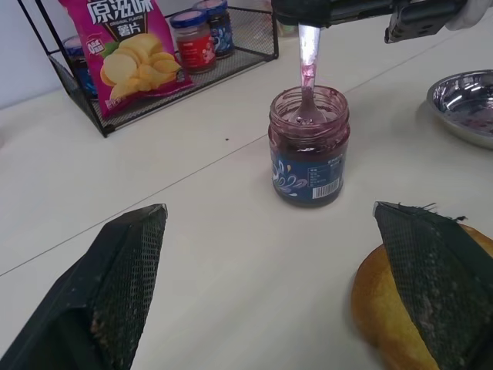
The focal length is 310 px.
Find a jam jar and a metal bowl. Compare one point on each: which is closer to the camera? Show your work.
Jam jar: pixel (306, 152), depth ≈ 21.6 cm
Metal bowl: pixel (461, 98), depth ≈ 32.2 cm
Comparison: 21.6 < 32.2
Closer to the camera: jam jar
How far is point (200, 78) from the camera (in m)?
0.484
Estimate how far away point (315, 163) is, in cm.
22.2
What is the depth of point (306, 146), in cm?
21.4
